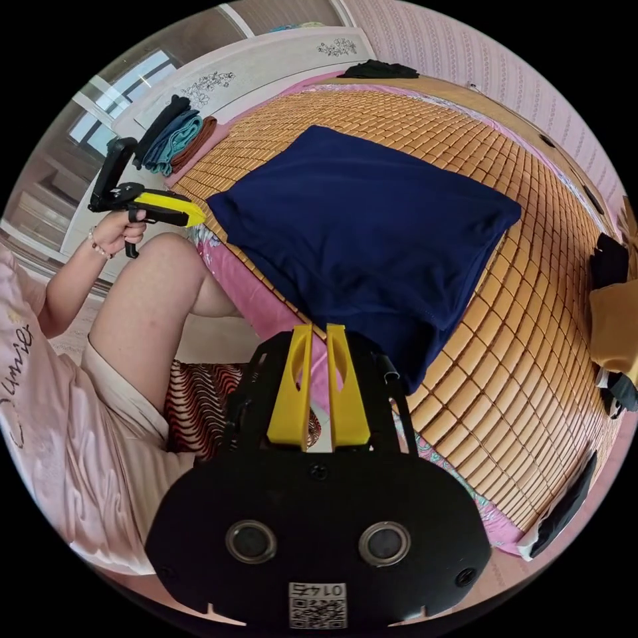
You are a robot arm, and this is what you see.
From where the picture was taken, the spot at pixel (x=464, y=202) is about 16.5 centimeters away.
Ranking the spot at pixel (x=232, y=221) and the spot at pixel (x=451, y=332) by depth, the farther comes out as the spot at pixel (x=232, y=221).
The camera is separated from the spot at pixel (x=426, y=213) by 17.5 centimeters.
distance from the spot at pixel (x=232, y=221) to the spot at pixel (x=394, y=262) is roughly 25.1 centimeters
